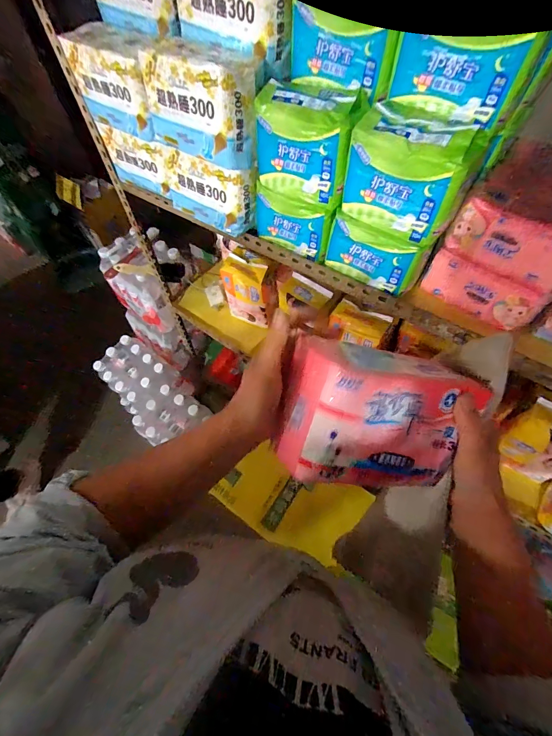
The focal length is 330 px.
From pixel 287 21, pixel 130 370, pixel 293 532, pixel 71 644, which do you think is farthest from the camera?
pixel 130 370

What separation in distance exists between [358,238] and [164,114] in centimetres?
31.9

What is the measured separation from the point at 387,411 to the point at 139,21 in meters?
0.67

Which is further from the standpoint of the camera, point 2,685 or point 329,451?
point 329,451

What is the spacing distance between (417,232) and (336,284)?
0.14 metres

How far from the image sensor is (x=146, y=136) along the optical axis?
535mm

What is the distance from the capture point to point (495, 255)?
0.41m

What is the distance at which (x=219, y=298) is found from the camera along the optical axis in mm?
1005

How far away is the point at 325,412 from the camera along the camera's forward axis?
10.30 inches

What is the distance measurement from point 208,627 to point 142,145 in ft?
2.19

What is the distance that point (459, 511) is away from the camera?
1.006 feet

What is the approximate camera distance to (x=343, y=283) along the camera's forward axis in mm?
495

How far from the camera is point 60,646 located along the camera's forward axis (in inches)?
6.22

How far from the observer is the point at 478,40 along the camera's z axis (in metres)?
0.31

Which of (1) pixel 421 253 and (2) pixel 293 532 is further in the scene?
(2) pixel 293 532

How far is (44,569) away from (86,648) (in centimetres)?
7.6

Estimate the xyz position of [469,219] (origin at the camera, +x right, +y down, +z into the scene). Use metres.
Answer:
(0.235, -0.181, 0.402)

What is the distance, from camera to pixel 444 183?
0.35m

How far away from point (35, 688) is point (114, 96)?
0.68 meters

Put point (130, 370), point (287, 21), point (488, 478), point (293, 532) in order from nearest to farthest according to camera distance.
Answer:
point (488, 478) → point (287, 21) → point (293, 532) → point (130, 370)

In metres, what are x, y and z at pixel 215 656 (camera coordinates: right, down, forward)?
(-0.032, 0.153, 0.175)

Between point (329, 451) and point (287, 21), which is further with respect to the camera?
point (287, 21)

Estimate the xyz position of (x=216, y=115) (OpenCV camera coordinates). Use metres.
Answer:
(-0.075, -0.318, 0.417)
